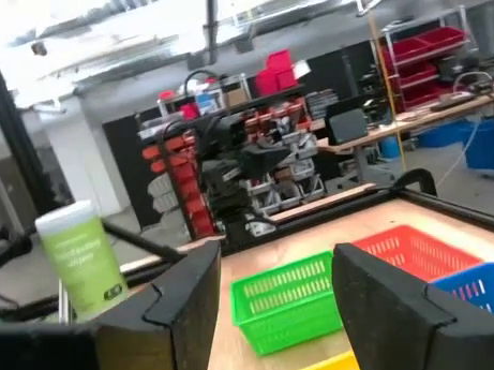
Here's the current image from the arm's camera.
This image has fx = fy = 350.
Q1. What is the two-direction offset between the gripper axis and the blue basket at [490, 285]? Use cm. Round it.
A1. You'd move 23 cm right and 14 cm down.

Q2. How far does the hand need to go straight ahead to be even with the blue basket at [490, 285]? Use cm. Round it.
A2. 19 cm or so.

